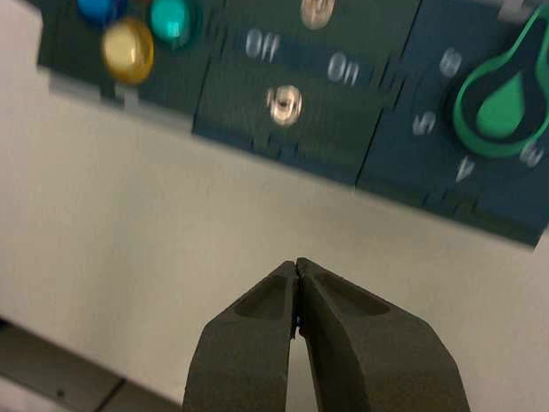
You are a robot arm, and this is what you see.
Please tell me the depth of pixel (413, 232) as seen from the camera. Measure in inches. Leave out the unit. 11.1
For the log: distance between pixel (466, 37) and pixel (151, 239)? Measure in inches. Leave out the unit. 10.8
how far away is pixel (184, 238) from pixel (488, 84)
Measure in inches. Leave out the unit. 9.8
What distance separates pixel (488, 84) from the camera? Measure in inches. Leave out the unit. 6.7
